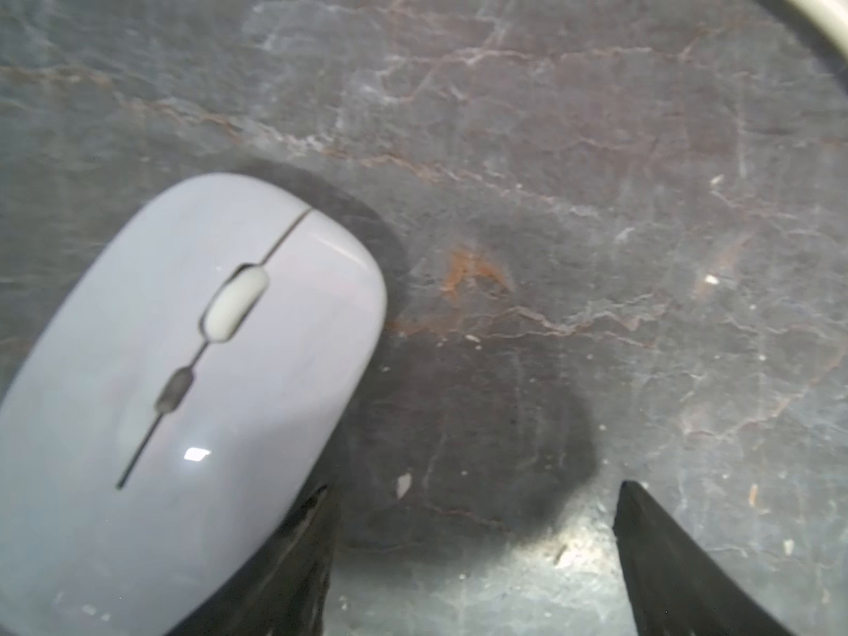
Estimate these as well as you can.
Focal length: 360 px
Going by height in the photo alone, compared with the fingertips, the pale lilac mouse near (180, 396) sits higher.
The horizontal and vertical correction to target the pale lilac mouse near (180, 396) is 0.057 meters to the left and 0.043 meters up.
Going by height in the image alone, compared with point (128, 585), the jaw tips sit higher.
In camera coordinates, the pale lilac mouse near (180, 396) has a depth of 0.069 meters.
